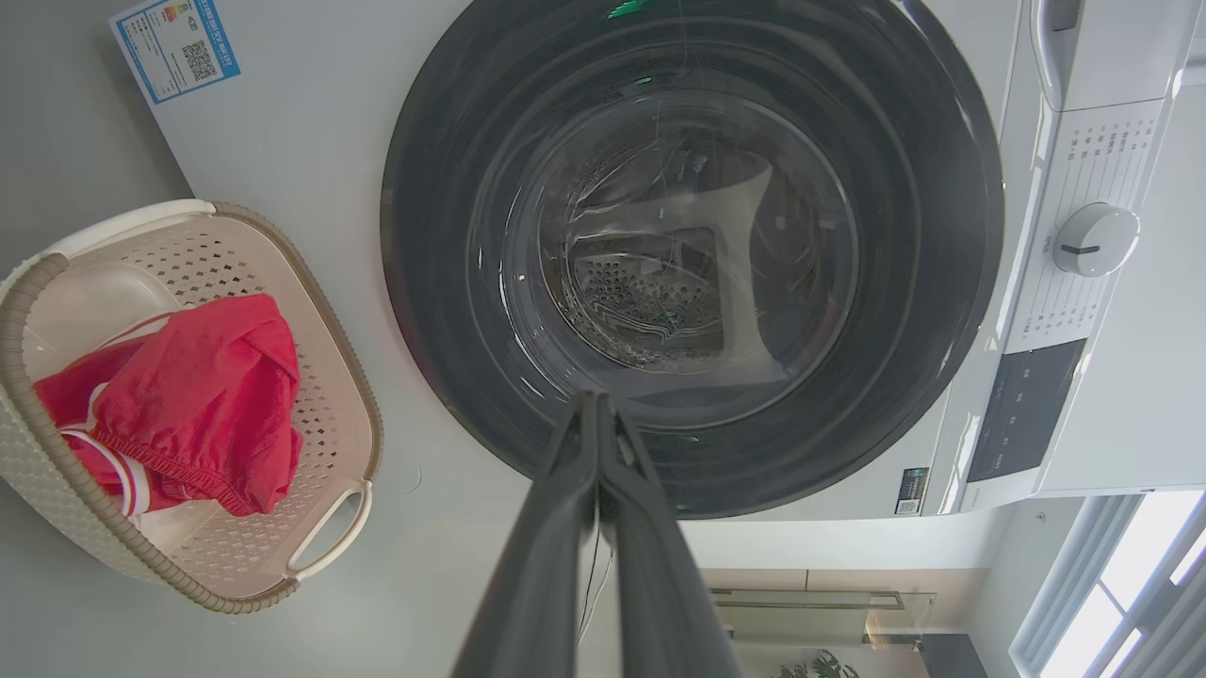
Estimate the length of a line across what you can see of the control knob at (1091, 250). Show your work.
Actual span ≈ 5.3 cm
Edges: (1084, 277), (1106, 203)
Span in pixels = √((1106 − 1084)² + (277 − 203)²) = 77 px
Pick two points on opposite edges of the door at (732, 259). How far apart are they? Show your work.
Actual span ≈ 45.9 cm
Edges: (383, 259), (997, 259)
Span in pixels = 997 − 383 = 614 px
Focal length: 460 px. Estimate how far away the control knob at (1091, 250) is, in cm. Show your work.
Depth = focal length × actual span / span in pixels = 460 × 5.3 / 77 = 31.7 cm
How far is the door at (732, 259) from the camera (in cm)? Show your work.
Depth = focal length × actual span / span in pixels = 460 × 45.9 / 614 = 34.4 cm
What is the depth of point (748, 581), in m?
3.47
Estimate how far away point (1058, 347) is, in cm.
36.7
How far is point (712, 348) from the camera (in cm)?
44.8
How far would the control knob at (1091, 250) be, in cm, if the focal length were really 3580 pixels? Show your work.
Depth = focal length × actual span / span in pixels = 3580 × 5.3 / 77 = 246.4 cm
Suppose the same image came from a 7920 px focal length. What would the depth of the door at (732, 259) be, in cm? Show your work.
Depth = focal length × actual span / span in pixels = 7920 × 45.9 / 614 = 592.1 cm
